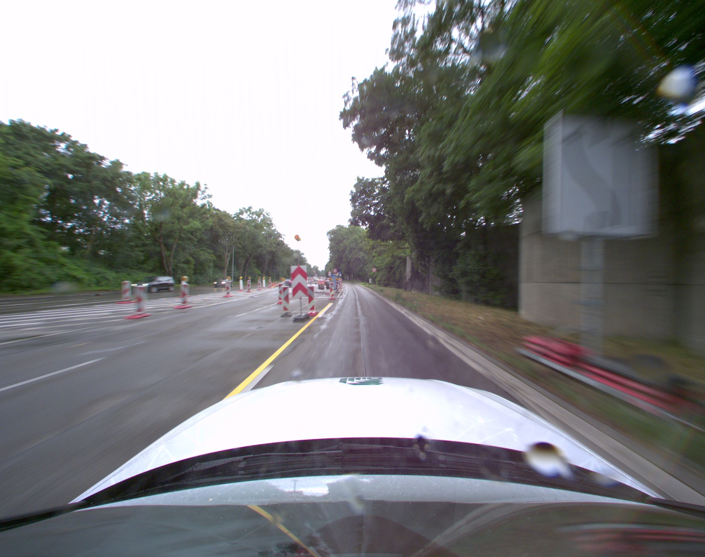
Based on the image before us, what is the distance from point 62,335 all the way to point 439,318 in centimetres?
1069

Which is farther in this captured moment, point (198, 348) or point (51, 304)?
point (51, 304)

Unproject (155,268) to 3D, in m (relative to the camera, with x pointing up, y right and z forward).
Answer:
(1.05, -26.33, 34.36)

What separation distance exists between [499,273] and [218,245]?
50.4m

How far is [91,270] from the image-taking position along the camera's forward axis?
85.2 ft

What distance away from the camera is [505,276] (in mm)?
12692

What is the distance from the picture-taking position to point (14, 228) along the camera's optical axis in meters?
19.4

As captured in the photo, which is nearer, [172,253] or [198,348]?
[198,348]

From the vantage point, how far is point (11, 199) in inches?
796

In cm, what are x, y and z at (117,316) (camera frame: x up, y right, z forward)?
(-156, -948, 1040)

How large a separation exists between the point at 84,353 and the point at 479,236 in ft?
46.4

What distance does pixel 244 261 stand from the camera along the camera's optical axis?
57.9 meters

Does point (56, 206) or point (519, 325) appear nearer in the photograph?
point (519, 325)

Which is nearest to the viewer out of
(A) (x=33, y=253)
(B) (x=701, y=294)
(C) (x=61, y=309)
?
(B) (x=701, y=294)

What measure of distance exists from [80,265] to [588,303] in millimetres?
37198

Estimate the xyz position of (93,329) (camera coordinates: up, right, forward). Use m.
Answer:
(-1.59, -8.13, 8.13)

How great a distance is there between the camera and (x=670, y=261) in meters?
5.63

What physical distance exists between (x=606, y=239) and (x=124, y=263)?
42216mm

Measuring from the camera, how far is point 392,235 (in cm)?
2899

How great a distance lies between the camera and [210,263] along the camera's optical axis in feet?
161

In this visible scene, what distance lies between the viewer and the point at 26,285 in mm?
19364

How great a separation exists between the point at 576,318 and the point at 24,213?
34.4 m

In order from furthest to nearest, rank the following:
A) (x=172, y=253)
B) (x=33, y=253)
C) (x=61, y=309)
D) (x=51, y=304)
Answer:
(x=172, y=253) → (x=33, y=253) → (x=51, y=304) → (x=61, y=309)
